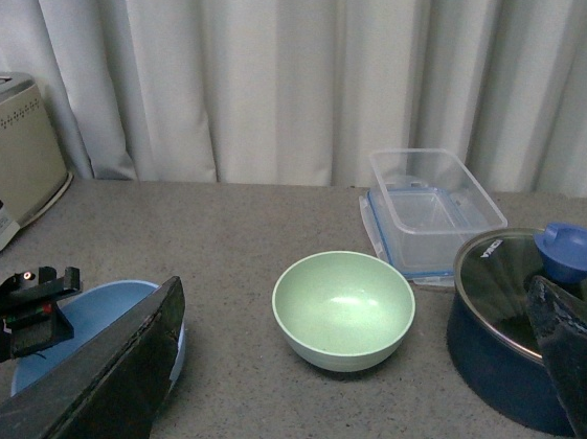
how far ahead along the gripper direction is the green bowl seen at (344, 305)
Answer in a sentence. To be level with the green bowl seen at (344, 305), the gripper must still advance 25.3 cm.
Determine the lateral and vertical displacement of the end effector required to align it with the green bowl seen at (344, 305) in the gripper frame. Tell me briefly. The gripper should go 2.5 cm right and 26.1 cm down.
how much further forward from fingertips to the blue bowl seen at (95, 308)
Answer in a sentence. Ignoring sideways offset, the blue bowl seen at (95, 308) is ahead of the fingertips along the approach axis by 21.2 cm.
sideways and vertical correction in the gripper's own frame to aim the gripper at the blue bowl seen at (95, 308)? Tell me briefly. You'd move 21.8 cm left and 22.6 cm down.
